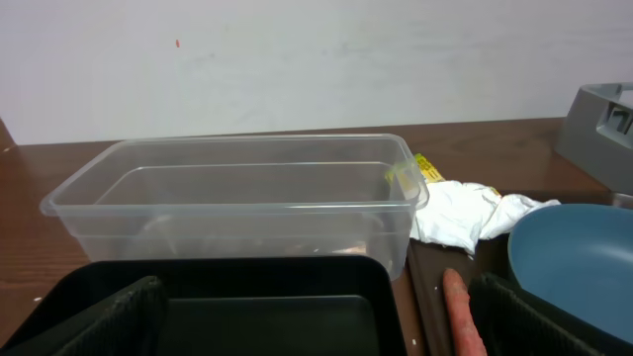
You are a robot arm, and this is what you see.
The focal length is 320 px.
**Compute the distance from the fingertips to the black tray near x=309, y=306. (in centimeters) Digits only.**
19.9

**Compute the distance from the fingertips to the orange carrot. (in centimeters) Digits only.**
21.3

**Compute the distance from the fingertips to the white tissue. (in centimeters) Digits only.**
28.0

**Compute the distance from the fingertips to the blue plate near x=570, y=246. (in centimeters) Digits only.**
32.6

